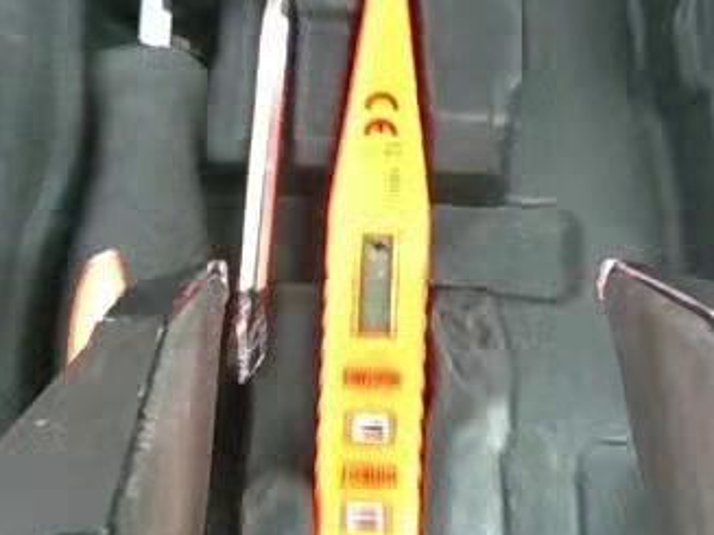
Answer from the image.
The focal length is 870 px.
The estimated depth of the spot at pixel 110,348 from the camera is 12.2cm.
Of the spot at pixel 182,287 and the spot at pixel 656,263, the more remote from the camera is the spot at pixel 656,263.
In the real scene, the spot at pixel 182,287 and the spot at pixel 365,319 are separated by 3.0cm, point to point.
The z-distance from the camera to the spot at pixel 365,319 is 14.1cm.
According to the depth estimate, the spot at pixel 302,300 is 14.8cm from the camera.
